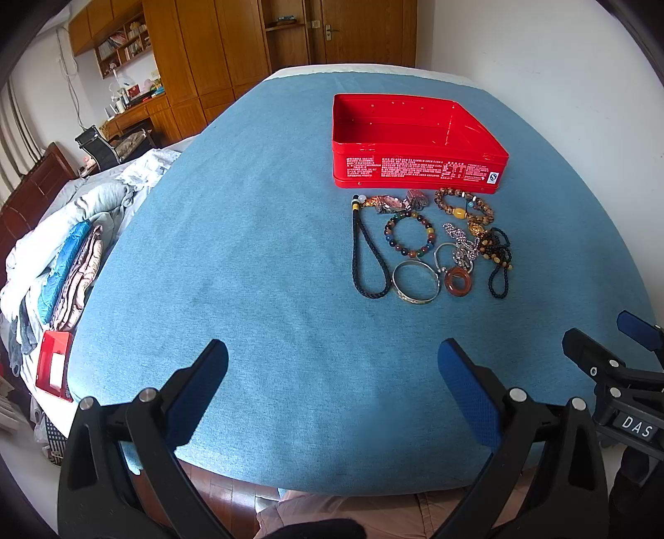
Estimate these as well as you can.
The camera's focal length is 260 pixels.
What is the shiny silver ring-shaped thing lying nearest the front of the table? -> It looks like a metal bangle.
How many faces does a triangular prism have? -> Five.
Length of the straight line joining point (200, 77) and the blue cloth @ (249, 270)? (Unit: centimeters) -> 244.1 cm
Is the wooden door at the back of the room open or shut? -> It looks shut.
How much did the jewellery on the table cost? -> Can't tell from the photo.
